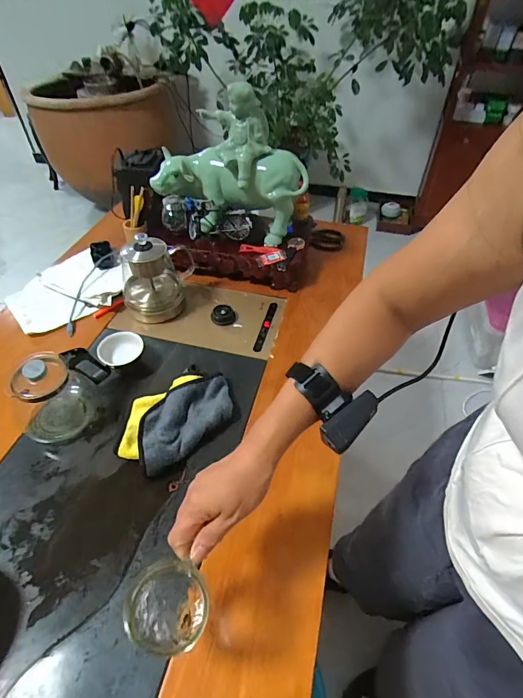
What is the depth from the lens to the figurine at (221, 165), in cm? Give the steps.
Edges: (164, 147), (272, 246)
Real span across the view ≈ 31.6 cm
Span in pixels = √((272 - 164)² + (246 - 147)²) = 147 px
Focal length ≈ 380 px
Depth = focal length · real span / span in pixels = 380 · 31.6 / 147 = 81.7 cm
